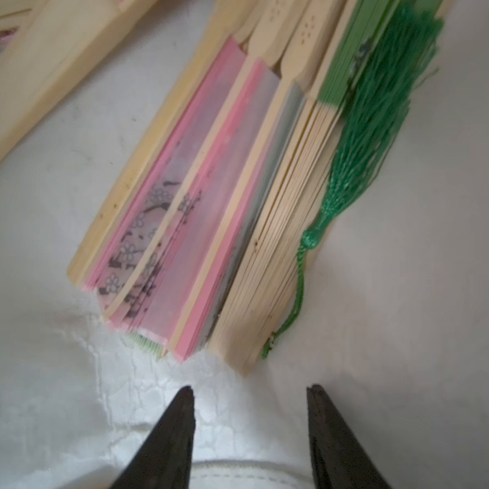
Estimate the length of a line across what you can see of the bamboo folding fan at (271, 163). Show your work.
True size: about 8.0 cm
Edge pixels: (164, 103), (347, 206)
Size in pixels = sqrt((347 - 164)^2 + (206 - 103)^2) = 210 px
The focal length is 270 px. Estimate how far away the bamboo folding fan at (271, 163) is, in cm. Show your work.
Distance = focal length * true size / size in pixels = 270 * 8.0 / 210 = 10.3 cm
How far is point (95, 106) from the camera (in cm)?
12.5
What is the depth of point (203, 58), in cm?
10.3
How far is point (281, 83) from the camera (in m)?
0.098
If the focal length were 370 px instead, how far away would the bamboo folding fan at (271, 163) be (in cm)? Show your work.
Distance = focal length * true size / size in pixels = 370 * 8.0 / 210 = 14.1 cm
